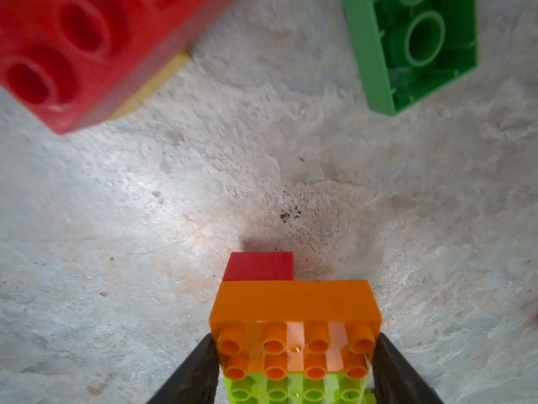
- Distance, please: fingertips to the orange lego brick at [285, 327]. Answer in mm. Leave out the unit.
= 18
